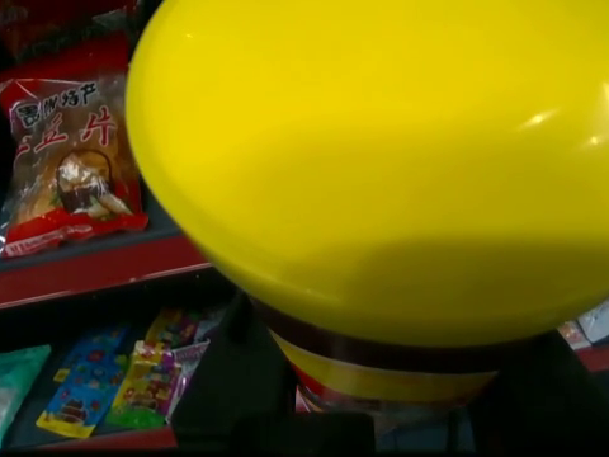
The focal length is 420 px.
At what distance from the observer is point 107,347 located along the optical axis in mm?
863

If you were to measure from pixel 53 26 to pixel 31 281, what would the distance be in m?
0.341

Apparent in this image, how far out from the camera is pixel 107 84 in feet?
1.694

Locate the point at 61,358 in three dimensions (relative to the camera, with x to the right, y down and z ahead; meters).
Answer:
(-0.494, 0.266, 0.879)

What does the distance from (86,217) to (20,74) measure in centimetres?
22.8

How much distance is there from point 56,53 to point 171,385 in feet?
1.798

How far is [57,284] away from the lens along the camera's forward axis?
1.514 feet

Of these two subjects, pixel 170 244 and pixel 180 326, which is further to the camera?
pixel 180 326

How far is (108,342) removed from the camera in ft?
2.868

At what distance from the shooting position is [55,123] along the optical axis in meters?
0.499

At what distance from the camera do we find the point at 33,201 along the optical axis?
481 millimetres

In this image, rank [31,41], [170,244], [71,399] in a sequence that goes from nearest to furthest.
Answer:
[170,244]
[31,41]
[71,399]

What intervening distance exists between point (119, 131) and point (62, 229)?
0.407ft

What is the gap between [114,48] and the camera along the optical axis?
538mm

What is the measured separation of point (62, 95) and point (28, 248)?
185mm

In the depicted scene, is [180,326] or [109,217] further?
[180,326]

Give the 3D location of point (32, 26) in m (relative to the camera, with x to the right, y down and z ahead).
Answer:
(-0.355, -0.265, 0.573)

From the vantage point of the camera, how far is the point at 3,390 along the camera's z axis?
843mm

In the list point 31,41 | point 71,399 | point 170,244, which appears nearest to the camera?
point 170,244

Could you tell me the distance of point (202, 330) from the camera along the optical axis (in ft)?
2.751

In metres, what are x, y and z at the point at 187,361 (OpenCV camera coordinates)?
(-0.213, 0.243, 0.771)

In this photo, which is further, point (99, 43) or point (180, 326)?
point (180, 326)

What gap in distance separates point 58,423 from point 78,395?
2.03 inches
